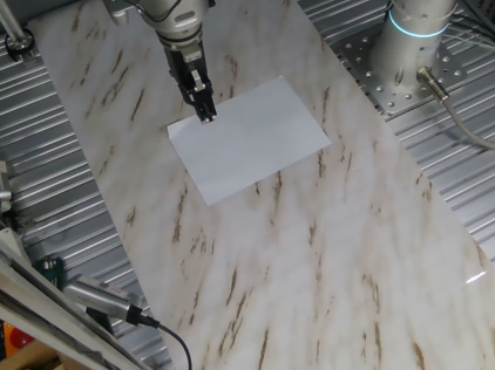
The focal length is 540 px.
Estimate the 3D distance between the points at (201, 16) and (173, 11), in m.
0.05
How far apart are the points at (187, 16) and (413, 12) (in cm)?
49.8
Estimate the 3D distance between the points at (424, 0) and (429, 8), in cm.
2.3
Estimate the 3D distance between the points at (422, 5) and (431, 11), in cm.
2.2
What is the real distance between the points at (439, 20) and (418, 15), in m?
0.05
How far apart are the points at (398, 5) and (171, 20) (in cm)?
51.4
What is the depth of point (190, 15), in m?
0.73
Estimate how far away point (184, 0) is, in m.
0.71
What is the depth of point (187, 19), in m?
0.73
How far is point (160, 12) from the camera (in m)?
0.71
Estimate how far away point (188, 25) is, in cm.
74.5
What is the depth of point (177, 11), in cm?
71.4
